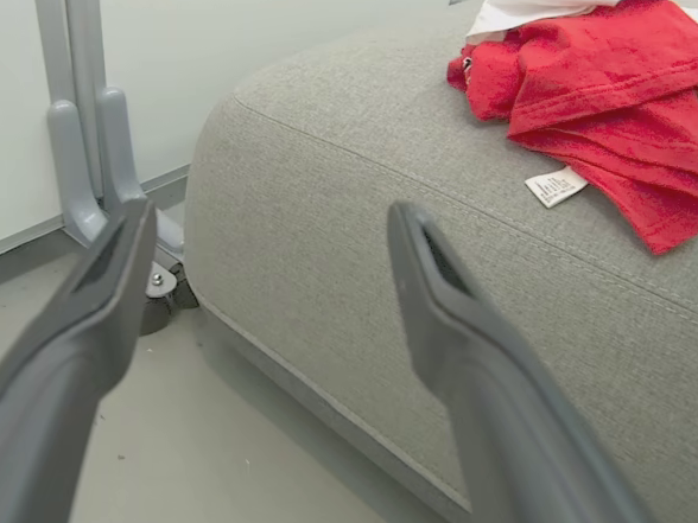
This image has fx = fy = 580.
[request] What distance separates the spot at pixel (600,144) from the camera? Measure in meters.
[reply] It's roughly 0.391 meters from the lens.
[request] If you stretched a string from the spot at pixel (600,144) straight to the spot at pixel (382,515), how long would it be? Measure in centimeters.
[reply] Roughly 38.8 centimeters in a straight line.
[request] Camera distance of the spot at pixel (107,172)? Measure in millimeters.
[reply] The camera is 745 millimeters from the spot at pixel (107,172).
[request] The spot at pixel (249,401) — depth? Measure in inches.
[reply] 25.8 inches.
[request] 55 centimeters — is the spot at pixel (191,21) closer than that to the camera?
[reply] No
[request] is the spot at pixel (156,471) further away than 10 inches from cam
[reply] Yes
